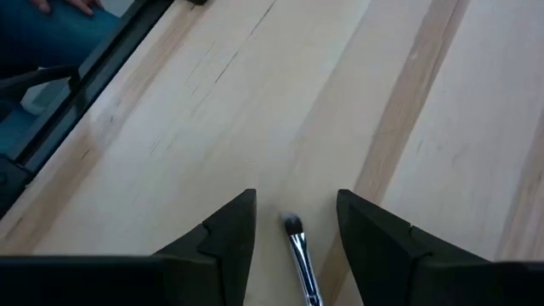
Operator: from the fingertips, is the brush near (290,218) under 4 centimeters away
Robot: yes
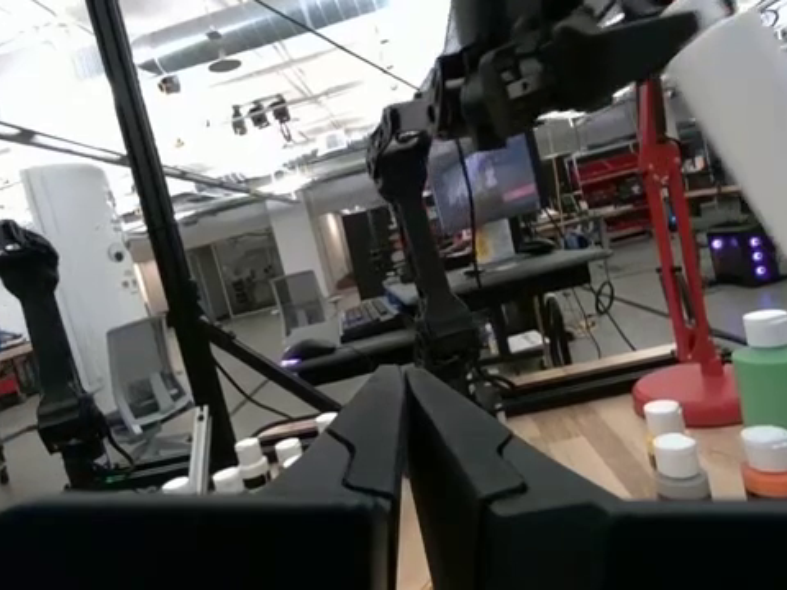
Operator: from the fingertips, is the white cap near (768,322) under 70 centimeters away
Robot: yes
